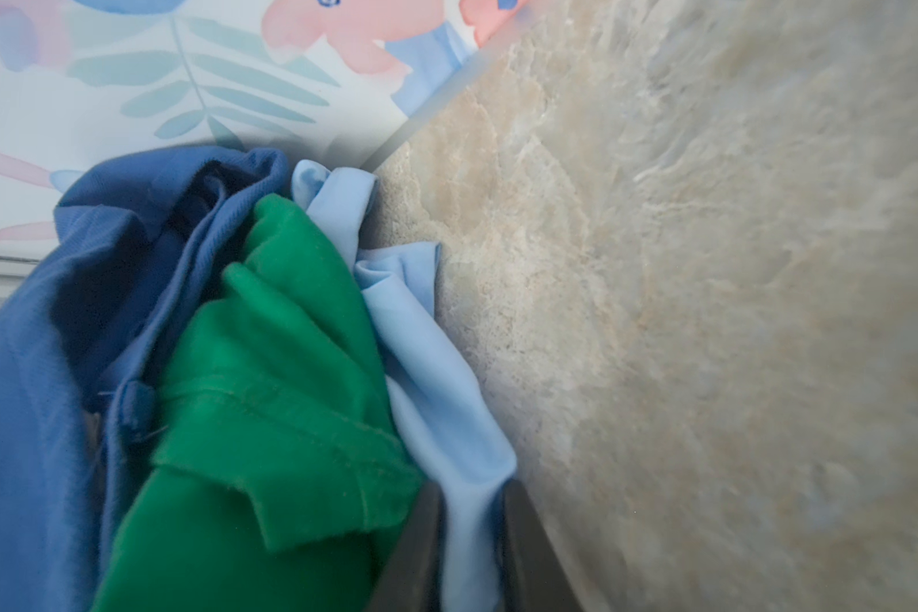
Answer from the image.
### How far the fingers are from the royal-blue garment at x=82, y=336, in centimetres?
I'd put it at 14.6 centimetres.

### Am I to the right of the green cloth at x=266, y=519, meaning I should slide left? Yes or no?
yes

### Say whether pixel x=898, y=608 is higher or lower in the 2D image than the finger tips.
In the 2D image, pixel x=898, y=608 appears lower than the finger tips.

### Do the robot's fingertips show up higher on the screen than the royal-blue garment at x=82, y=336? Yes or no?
No.

